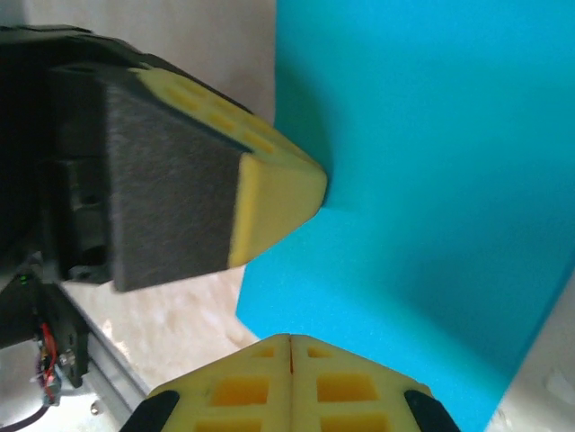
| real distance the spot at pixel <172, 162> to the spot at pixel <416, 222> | 6.9 cm |
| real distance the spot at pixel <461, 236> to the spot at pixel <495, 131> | 2.8 cm |
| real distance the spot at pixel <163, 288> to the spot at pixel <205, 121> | 14.1 cm |
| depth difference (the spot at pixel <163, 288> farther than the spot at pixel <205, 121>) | 11.5 cm |
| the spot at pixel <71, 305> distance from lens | 30.9 cm |
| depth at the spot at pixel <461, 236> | 9.5 cm |
